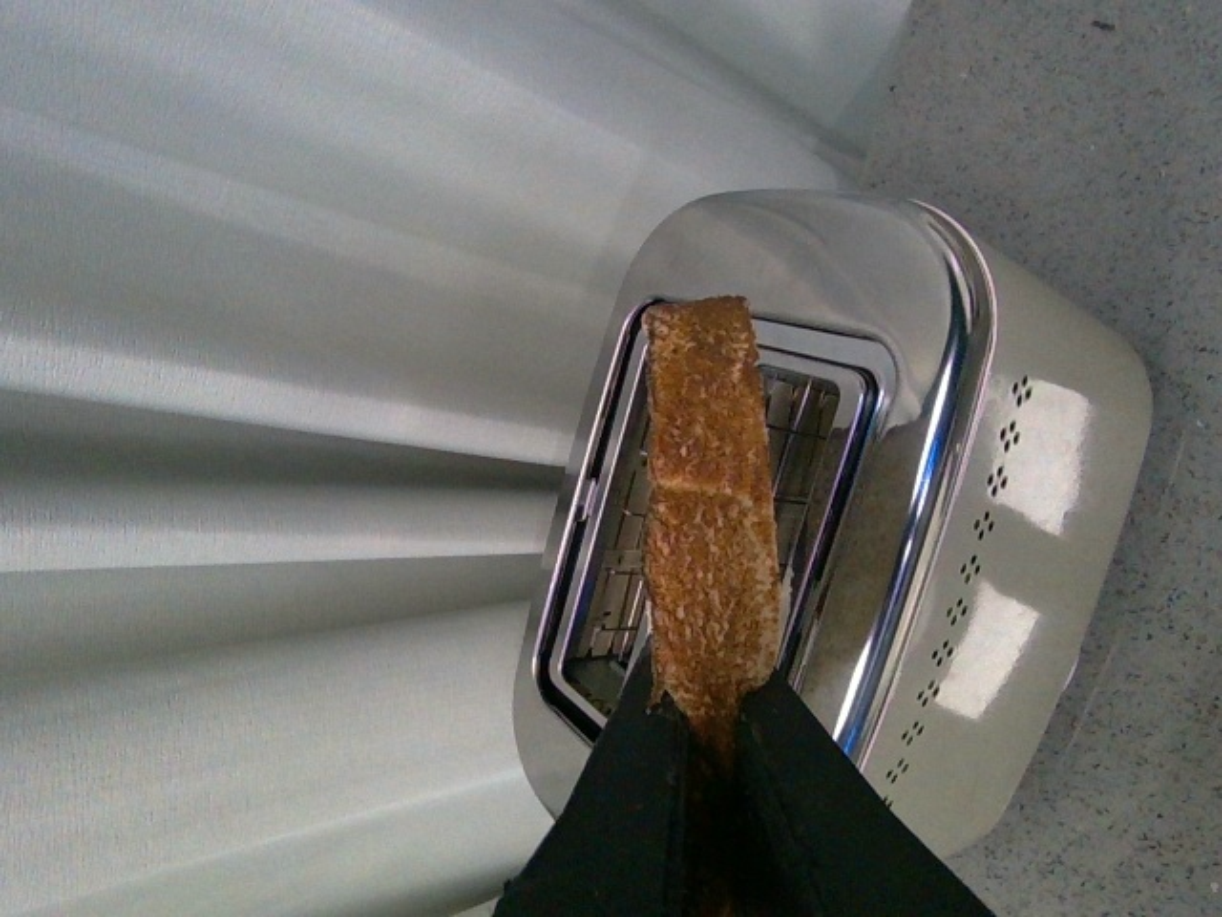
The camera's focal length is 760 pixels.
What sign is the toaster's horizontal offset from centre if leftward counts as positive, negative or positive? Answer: Negative.
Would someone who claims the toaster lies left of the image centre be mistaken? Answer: Yes.
